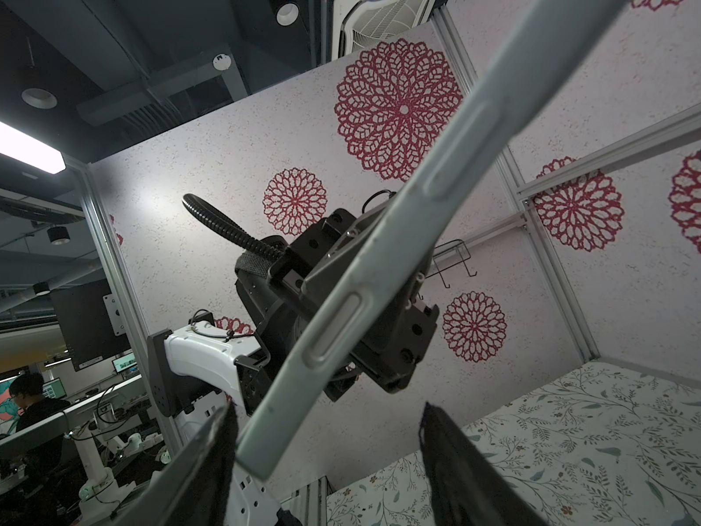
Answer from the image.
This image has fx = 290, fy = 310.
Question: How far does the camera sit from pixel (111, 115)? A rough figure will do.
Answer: Depth: 2.25 m.

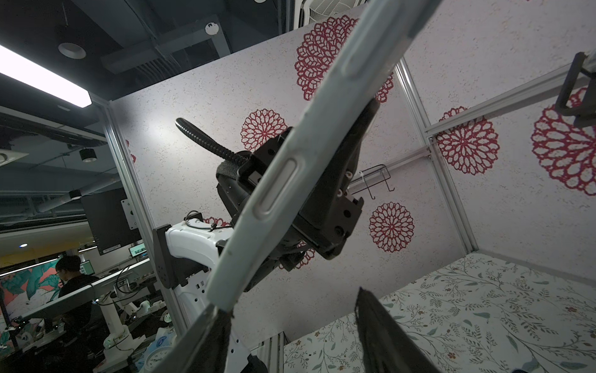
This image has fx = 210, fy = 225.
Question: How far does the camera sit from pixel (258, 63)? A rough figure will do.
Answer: Depth: 0.77 m.

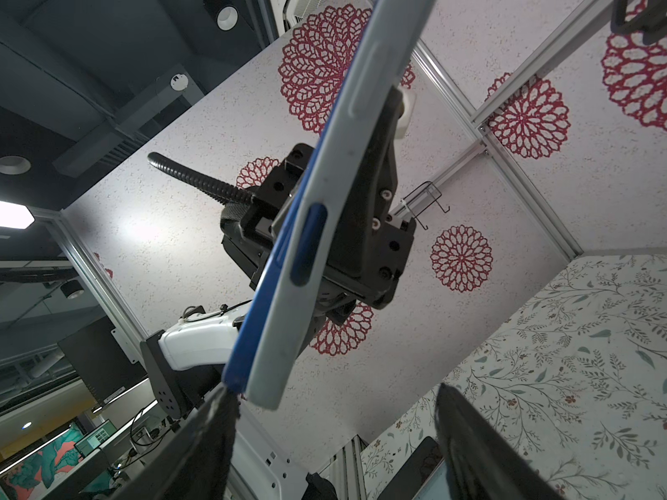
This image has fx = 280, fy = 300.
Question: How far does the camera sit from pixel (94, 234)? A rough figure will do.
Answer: Depth: 0.76 m.

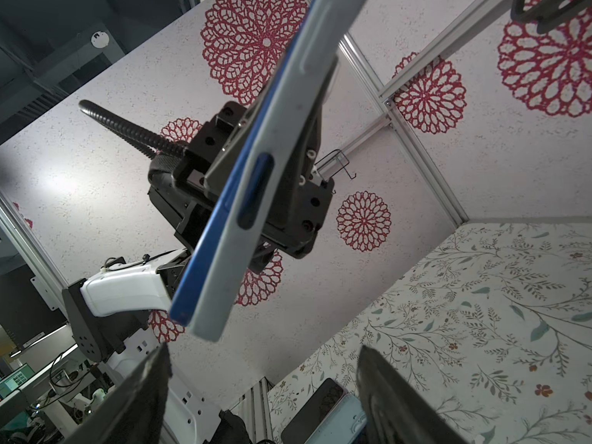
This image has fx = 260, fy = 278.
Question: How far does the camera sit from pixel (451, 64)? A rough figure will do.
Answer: Depth: 0.60 m.

